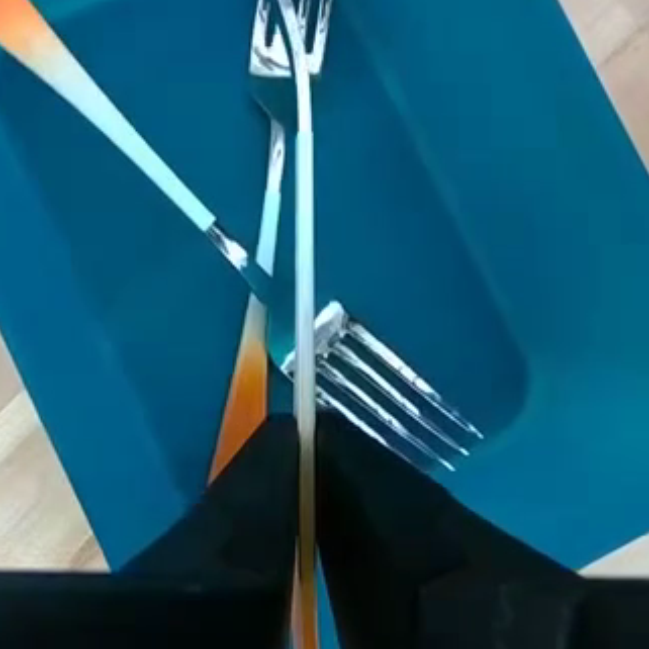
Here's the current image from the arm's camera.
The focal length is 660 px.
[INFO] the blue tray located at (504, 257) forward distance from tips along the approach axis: 8.5 cm
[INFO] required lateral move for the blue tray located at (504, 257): Right
